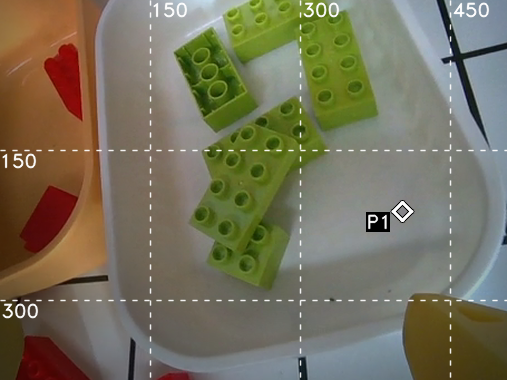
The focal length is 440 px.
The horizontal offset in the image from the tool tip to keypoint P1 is 9.7 cm right.
